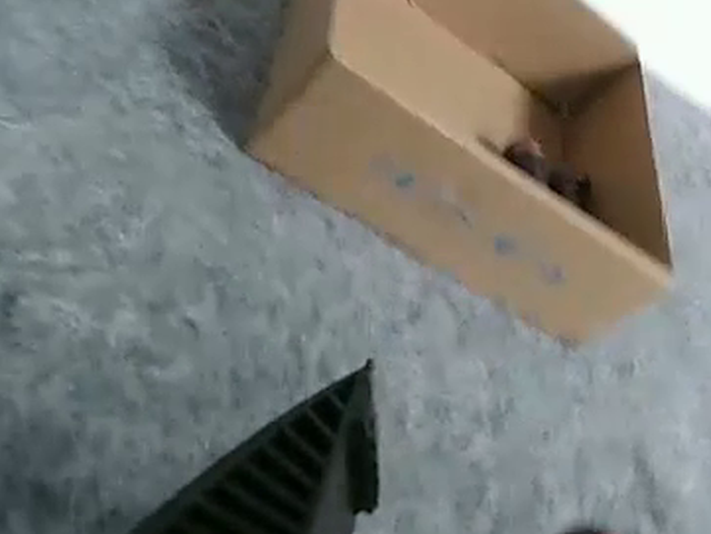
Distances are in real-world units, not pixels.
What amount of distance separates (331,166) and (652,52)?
0.345 metres

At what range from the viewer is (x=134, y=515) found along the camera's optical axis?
0.203 m

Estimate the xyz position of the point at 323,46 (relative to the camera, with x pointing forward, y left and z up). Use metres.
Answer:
(0.261, 0.009, 0.064)

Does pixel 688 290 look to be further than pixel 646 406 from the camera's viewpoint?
Yes

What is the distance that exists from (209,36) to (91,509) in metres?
0.172

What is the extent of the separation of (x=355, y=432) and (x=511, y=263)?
0.199 metres

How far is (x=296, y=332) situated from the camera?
0.854 ft

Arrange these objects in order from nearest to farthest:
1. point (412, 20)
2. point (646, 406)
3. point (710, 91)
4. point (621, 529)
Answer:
point (621, 529) → point (646, 406) → point (412, 20) → point (710, 91)

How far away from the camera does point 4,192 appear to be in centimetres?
22.9

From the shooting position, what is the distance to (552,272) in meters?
0.310

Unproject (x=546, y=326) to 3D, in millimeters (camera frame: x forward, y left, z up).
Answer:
(332, -72, -22)

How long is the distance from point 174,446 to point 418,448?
78mm

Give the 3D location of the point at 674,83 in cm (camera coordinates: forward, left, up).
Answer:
(57.1, -21.0, 12.1)

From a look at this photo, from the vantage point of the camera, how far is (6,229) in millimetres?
224

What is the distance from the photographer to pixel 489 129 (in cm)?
38.9

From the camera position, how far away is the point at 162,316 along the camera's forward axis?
0.774 feet

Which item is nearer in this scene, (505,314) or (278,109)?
(278,109)

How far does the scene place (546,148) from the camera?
41.1 centimetres

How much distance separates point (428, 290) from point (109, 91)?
0.120 meters

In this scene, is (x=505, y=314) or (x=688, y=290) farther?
(x=688, y=290)

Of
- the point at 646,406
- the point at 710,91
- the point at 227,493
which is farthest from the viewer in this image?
the point at 710,91

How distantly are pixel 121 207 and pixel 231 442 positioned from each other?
71 mm

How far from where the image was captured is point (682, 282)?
0.425 m
